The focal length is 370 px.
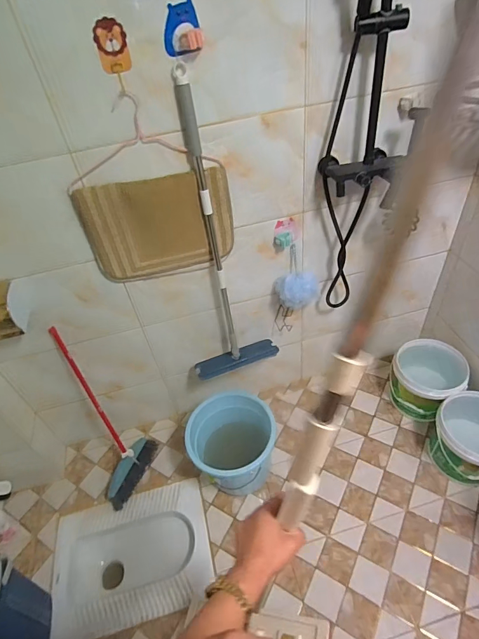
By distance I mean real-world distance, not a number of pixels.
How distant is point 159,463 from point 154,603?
471 millimetres

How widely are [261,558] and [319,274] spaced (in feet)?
3.175

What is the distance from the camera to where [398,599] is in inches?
45.38

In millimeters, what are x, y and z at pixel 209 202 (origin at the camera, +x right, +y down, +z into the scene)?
(-83, -323, 1026)

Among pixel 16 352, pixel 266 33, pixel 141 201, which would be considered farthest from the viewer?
pixel 16 352

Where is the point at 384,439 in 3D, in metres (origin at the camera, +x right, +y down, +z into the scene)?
(0.584, 0.484, 1.496)

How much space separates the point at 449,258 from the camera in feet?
4.716

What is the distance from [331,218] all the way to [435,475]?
1.015 metres

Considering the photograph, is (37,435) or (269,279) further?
(37,435)

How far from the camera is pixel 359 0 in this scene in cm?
81.3

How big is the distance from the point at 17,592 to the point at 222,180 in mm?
1266

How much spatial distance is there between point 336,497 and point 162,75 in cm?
140.7

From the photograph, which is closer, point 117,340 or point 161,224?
point 161,224

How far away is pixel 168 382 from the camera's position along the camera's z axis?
1523 mm

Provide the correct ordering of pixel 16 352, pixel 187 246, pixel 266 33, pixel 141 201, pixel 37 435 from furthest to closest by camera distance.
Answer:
pixel 37 435, pixel 16 352, pixel 187 246, pixel 141 201, pixel 266 33

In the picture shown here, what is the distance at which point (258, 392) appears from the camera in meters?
1.626

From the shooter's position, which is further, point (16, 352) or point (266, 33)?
point (16, 352)

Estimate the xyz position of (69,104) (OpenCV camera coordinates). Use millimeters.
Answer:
(-382, -483, 837)

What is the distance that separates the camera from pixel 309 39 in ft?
2.872

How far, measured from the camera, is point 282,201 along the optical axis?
112.7 cm

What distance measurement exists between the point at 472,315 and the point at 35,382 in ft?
5.423

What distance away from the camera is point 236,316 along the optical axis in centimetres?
141.5

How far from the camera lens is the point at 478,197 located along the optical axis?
1253 mm
